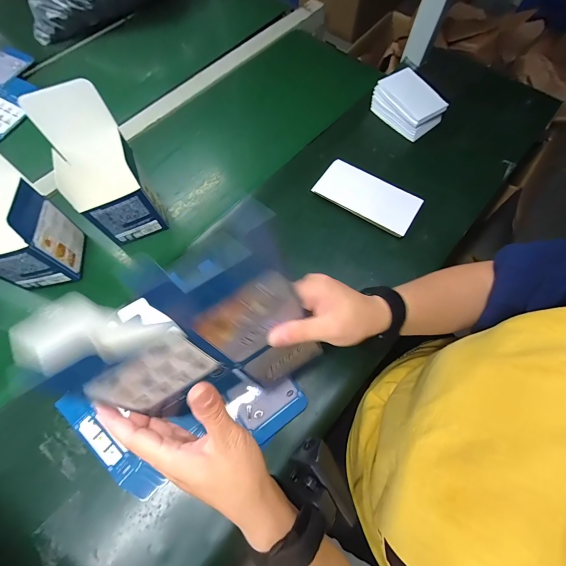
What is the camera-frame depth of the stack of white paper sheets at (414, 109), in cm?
54.4
